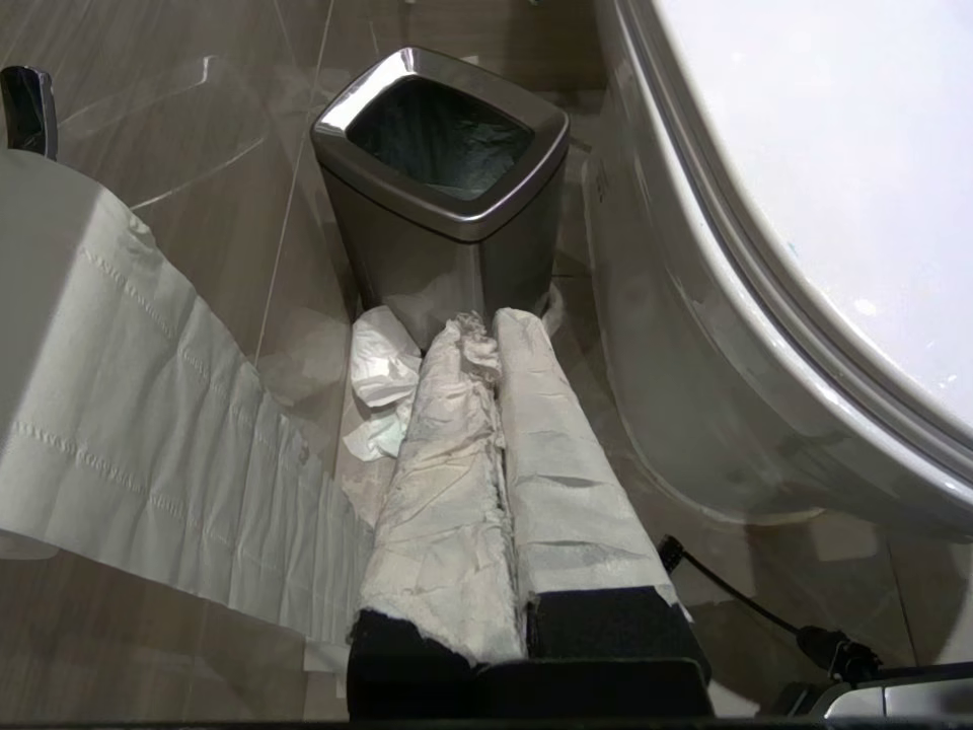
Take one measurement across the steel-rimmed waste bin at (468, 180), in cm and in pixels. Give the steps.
Real size ≈ 24.9 cm
Opposite edges: (337, 222), (569, 149)
Size in the image = √((569 − 337)² + (222 − 149)²) = 243 px
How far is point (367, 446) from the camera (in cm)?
80.0
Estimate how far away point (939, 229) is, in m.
0.342
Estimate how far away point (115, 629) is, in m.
0.359
